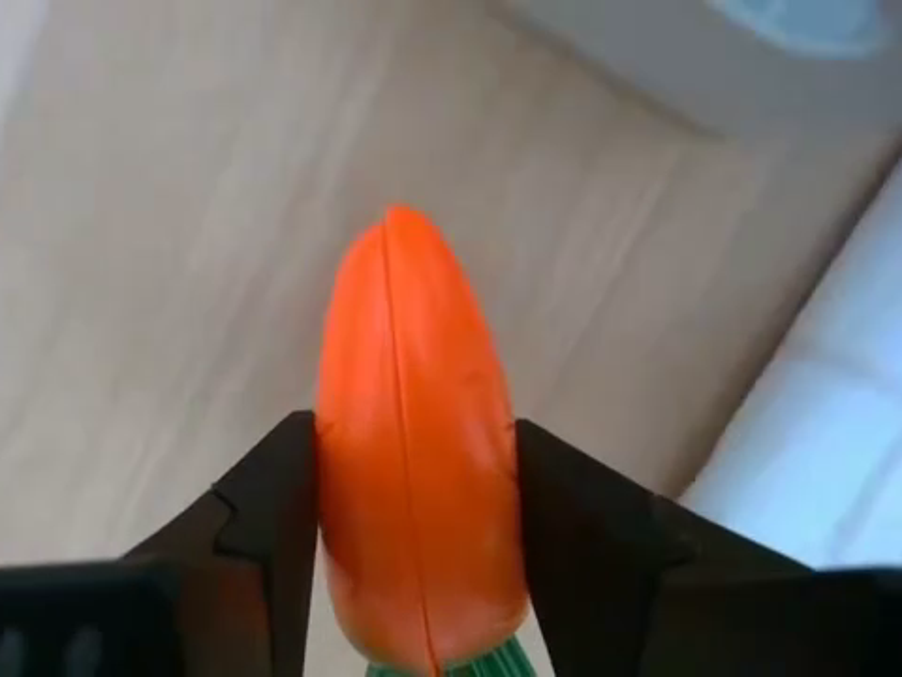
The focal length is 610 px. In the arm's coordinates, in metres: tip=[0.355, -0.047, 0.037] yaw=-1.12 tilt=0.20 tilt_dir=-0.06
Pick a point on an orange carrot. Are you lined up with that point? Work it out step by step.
Orange carrot: pixel (412, 442)
Spot straight below the gripper: (425, 451)
Error right in the image ≈ -0.005 m
Error up in the image ≈ 0.007 m
Image right, in the arm's axes = (cos(yaw), sin(yaw)) = (cos(-1.12), sin(-1.12)) = (0.436, -0.900)
Image up, in the arm's axes = (-sin(yaw), cos(yaw)) = (0.900, 0.436)
Move = error right × image right + error up × image up = -0.005 × (0.436, -0.900) + 0.007 × (0.900, 0.436) = (0.004, 0.008) m
Target = tip + move = (0.355, -0.047) + (0.004, 0.008) = (0.359, -0.039) m
Distance to move = √(0.004² + 0.008²) = 0.009 m
Lined up (within 0.02 m)? 0.009 < 0.02, so yes
